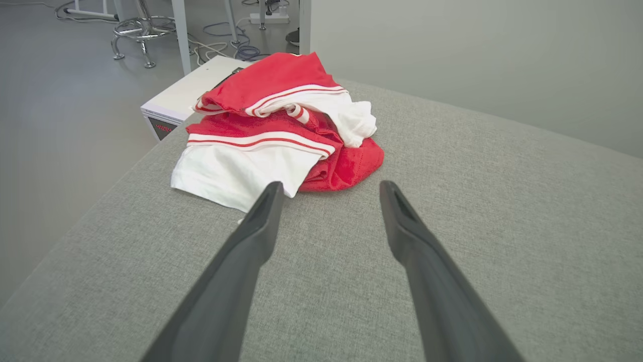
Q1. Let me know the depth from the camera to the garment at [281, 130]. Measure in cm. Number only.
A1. 23.1

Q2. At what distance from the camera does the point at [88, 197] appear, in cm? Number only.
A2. 65.2

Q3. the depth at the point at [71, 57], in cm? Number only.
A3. 112.9

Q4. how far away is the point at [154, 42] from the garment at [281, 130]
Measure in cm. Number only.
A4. 145.5

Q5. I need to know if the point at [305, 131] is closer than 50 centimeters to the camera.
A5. Yes.

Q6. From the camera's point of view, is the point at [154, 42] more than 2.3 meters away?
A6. No.

